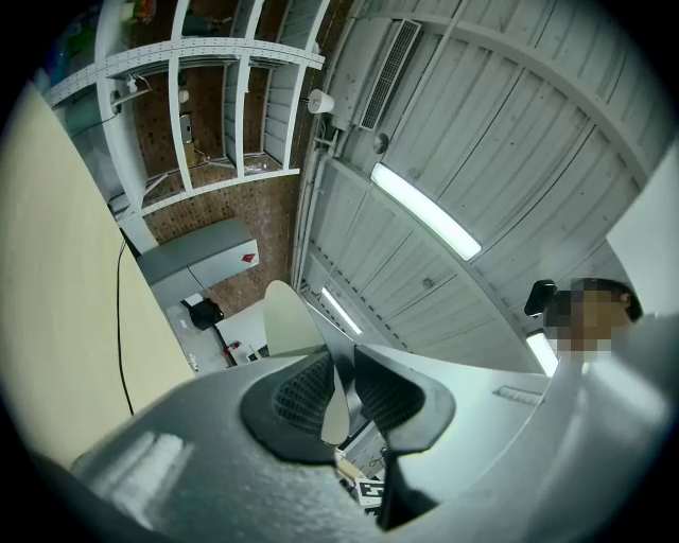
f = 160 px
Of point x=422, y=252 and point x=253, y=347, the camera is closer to point x=422, y=252.
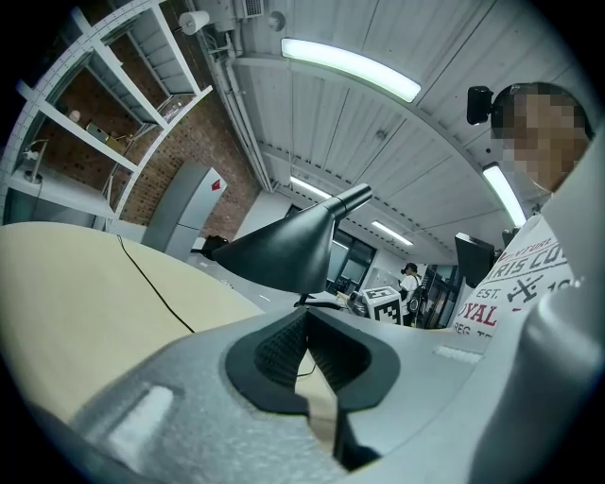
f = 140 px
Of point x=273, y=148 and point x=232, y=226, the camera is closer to point x=273, y=148.
